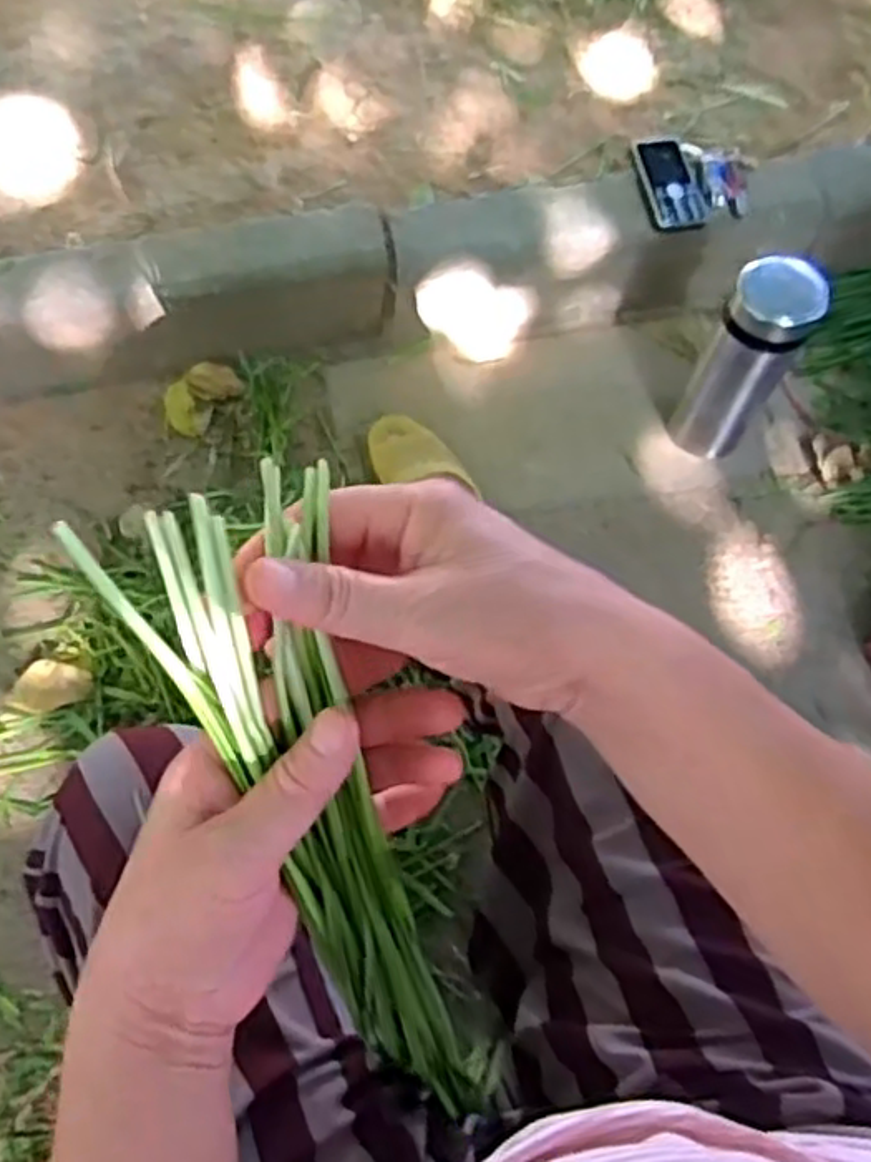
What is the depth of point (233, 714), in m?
0.38
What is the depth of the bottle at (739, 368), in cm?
101.4
